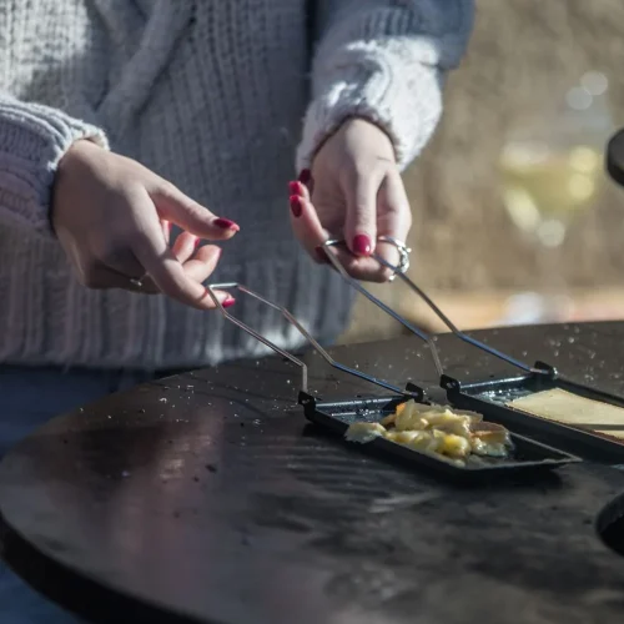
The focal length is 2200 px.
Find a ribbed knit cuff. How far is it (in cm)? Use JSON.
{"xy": [376, 101], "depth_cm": 167.7}
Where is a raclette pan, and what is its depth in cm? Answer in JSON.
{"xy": [570, 434], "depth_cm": 141.1}
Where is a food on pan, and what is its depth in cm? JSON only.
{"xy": [602, 418], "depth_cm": 143.5}
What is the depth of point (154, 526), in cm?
127.0
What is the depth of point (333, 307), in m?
1.876
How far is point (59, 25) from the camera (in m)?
1.711
